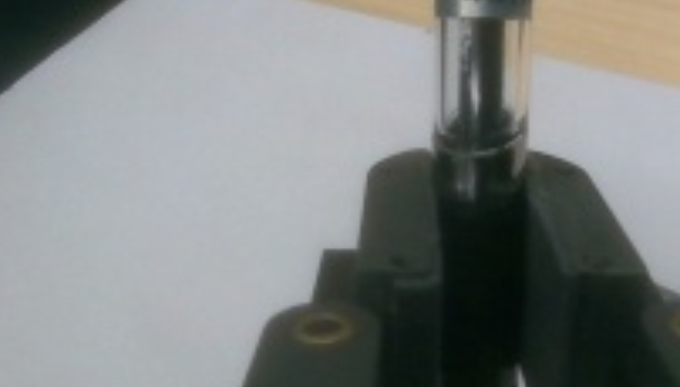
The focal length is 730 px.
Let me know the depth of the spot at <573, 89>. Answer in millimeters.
292 millimetres
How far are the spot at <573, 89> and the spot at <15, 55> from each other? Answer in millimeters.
344 millimetres
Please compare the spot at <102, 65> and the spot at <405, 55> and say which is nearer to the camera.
The spot at <405, 55>
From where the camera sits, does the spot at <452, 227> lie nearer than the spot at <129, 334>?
Yes
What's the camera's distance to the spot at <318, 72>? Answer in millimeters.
342 millimetres
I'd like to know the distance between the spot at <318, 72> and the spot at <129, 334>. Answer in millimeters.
146 millimetres
